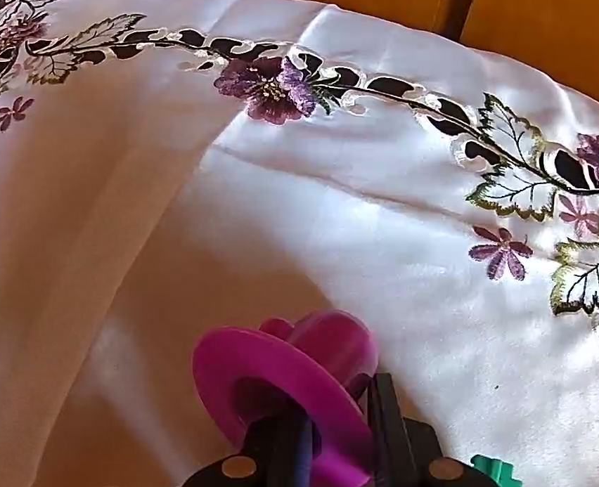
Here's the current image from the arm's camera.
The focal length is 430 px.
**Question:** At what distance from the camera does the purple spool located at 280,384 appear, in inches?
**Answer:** 3.8 in.

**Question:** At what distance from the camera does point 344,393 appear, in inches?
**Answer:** 3.7 in.

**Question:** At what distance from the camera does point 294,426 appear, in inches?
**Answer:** 3.6 in.

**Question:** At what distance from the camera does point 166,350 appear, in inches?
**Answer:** 5.4 in.

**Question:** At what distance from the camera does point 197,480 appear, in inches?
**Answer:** 2.9 in.

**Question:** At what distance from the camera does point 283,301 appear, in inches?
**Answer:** 5.9 in.

